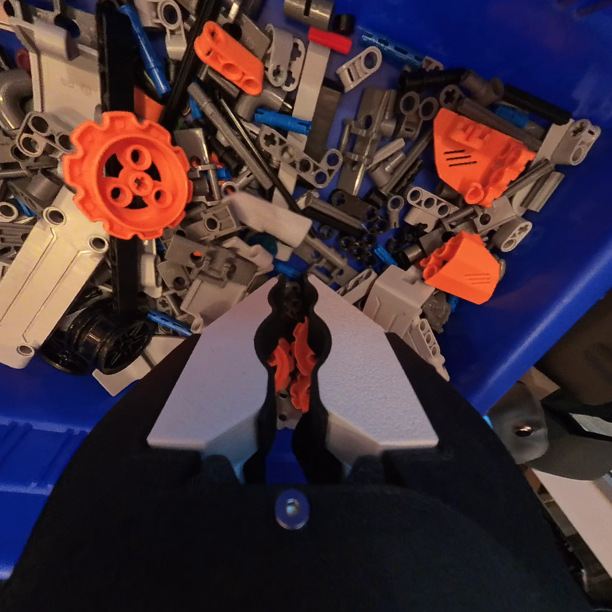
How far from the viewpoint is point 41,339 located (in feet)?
0.409

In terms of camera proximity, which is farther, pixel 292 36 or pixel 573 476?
pixel 573 476

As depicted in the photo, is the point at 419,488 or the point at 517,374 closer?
the point at 419,488

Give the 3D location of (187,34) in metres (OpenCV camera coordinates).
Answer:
(-0.041, -0.093, 0.098)

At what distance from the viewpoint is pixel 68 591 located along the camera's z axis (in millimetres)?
39

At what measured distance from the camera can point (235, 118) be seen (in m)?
0.110

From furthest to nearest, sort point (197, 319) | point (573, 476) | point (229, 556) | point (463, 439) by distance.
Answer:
1. point (573, 476)
2. point (197, 319)
3. point (463, 439)
4. point (229, 556)

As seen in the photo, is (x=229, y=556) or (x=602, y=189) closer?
(x=229, y=556)

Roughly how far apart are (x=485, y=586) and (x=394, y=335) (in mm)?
61

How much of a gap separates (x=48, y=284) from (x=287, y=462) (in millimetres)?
142

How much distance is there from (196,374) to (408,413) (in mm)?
56

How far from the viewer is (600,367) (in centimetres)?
18.7

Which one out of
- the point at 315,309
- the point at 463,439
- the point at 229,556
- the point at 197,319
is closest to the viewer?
the point at 229,556

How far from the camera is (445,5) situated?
8.3 centimetres

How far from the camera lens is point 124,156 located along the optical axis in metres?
0.087

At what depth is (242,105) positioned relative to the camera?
0.109m

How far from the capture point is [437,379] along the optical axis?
0.080 m

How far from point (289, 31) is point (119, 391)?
7.04 inches

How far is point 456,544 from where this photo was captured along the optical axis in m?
0.046

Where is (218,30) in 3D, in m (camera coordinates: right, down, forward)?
(-0.028, -0.086, 0.090)

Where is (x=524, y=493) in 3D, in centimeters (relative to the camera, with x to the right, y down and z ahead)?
(4.1, 3.5, 5.6)

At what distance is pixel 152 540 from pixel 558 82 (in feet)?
0.542

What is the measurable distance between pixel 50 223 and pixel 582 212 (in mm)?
207
